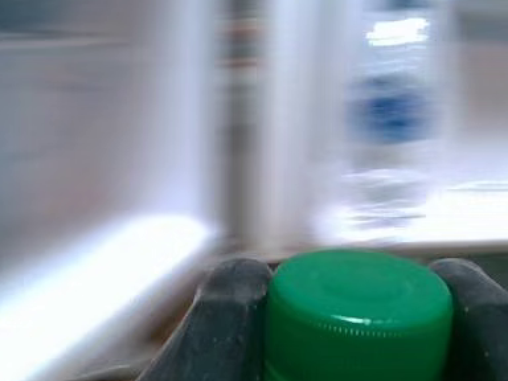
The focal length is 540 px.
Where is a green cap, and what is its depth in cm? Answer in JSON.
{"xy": [357, 344], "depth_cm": 6.9}
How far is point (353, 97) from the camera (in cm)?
47.1
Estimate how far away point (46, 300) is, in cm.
42.2
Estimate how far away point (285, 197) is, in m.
0.524
